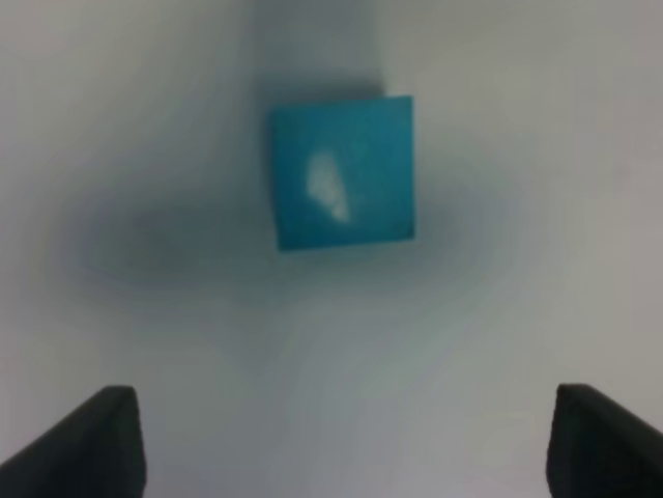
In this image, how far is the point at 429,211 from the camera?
0.24 m

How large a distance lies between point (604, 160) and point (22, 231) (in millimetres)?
215

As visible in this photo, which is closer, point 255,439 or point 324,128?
point 324,128

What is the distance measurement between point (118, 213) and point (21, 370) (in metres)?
0.07

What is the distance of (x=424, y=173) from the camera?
234 millimetres

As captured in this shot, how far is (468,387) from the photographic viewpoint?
0.25m

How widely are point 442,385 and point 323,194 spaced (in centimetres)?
10.1

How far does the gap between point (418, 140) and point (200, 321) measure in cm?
10.6

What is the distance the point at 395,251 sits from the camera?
0.24m

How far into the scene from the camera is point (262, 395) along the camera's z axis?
0.804ft

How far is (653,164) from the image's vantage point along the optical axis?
0.24 m

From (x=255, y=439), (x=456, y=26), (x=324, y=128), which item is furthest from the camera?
(x=255, y=439)

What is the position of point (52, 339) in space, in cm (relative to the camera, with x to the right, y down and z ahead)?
(-10.4, 3.5, 23.7)

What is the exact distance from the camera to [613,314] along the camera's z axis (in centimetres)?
24.7

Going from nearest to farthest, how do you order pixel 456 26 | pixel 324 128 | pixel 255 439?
1. pixel 324 128
2. pixel 456 26
3. pixel 255 439

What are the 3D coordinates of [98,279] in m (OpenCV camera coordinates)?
(-0.085, 0.013, 0.234)

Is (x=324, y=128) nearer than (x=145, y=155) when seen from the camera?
Yes

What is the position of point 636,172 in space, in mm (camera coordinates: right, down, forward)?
(114, -27, 238)

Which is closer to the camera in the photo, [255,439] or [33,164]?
[33,164]

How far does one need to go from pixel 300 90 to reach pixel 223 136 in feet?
0.11

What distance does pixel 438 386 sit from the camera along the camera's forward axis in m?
0.25

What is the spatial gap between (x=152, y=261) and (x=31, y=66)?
0.08m

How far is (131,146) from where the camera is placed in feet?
0.74
